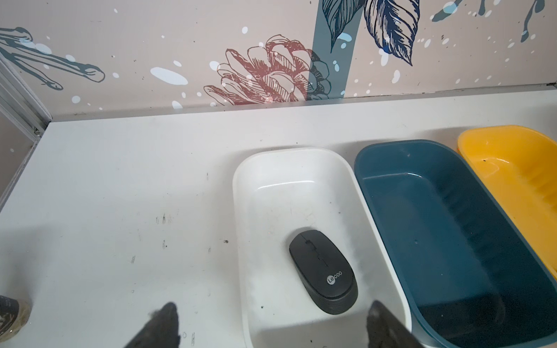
Query: Which sits closer to the camera, the surface at 144,187 or the surface at 497,334, in this frame?
Result: the surface at 497,334
Query: Estimate the camera's range to the surface at 217,32.
Result: 41.6 cm
Query: Which of the two, the surface at 48,346 or the surface at 79,117, is further from the camera?
Result: the surface at 79,117
Query: The surface at 76,169 is how far from the camera?
Result: 37.9 cm
Query: Depth reading at the surface at 305,173?
Result: 37.1 cm
